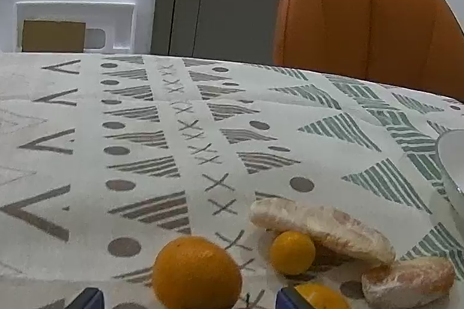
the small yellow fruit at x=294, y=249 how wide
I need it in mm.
26 mm.
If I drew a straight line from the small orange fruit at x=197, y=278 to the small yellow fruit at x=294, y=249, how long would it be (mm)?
68 mm.
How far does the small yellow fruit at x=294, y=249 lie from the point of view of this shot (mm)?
233 mm.
